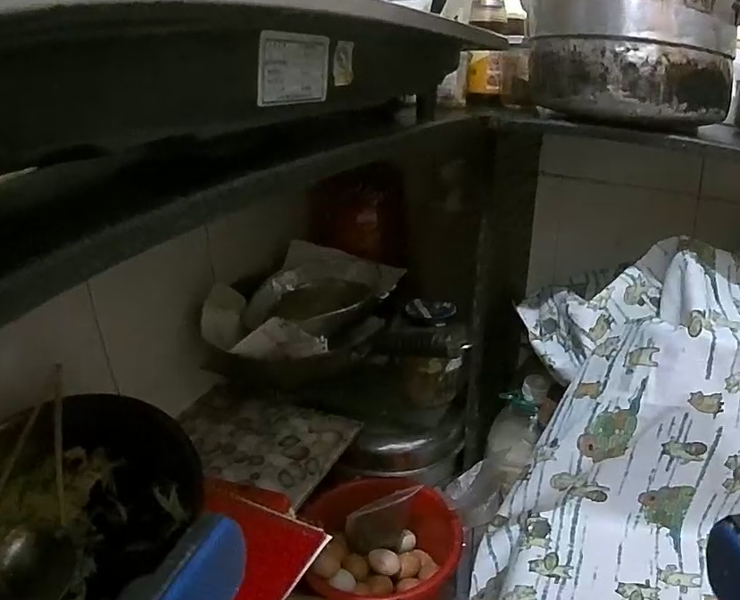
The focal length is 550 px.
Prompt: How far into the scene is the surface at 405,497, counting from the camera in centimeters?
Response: 73.6 cm

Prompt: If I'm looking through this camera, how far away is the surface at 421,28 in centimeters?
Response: 34.2 cm

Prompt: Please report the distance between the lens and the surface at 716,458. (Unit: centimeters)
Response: 49.4 cm

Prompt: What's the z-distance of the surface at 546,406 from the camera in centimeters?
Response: 75.4 cm

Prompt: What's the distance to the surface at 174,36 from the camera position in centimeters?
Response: 19.4 cm

